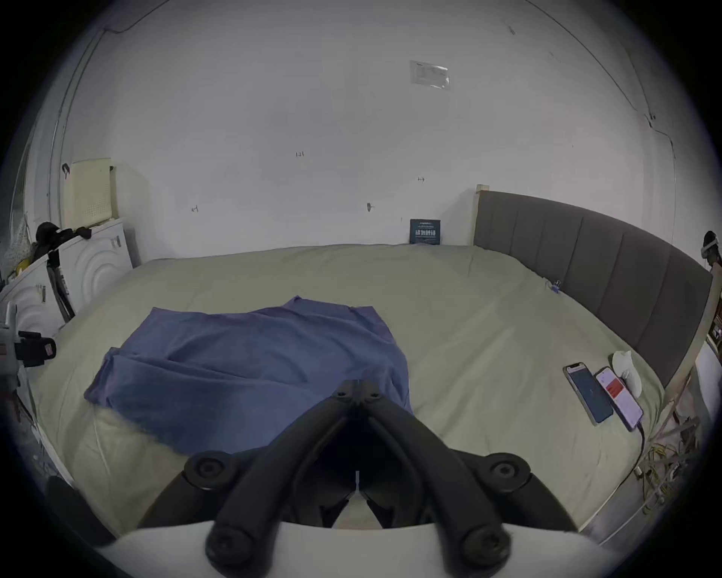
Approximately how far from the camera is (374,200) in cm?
100.7

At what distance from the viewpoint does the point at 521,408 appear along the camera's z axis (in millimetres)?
225

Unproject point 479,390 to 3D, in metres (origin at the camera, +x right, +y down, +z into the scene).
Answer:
(0.180, 0.153, 0.270)

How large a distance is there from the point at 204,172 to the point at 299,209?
0.600m

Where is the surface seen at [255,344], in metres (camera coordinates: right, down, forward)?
(-0.188, 0.098, 0.345)

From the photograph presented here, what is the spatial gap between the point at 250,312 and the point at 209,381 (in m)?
0.202

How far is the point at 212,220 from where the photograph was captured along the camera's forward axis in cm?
94.7

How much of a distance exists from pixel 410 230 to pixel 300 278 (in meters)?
0.695

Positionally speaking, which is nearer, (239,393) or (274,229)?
(239,393)

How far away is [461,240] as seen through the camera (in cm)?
113.0

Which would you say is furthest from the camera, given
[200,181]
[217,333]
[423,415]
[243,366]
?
[200,181]

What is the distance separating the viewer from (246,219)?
97.4 cm

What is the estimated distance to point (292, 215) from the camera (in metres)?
0.995

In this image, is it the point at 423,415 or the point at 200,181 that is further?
the point at 200,181

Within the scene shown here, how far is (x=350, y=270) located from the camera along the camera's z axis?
686 millimetres

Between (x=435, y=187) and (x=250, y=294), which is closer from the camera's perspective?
(x=250, y=294)

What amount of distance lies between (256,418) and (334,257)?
26.21 inches

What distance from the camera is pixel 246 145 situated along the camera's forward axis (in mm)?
808

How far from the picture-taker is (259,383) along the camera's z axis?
27.4cm

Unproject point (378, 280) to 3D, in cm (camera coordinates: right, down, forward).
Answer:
(4.9, -2.6, 61.2)

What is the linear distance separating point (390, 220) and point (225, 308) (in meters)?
0.867

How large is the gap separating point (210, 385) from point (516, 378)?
1.610 ft

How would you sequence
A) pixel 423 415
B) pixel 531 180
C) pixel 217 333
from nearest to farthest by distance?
pixel 423 415 → pixel 217 333 → pixel 531 180
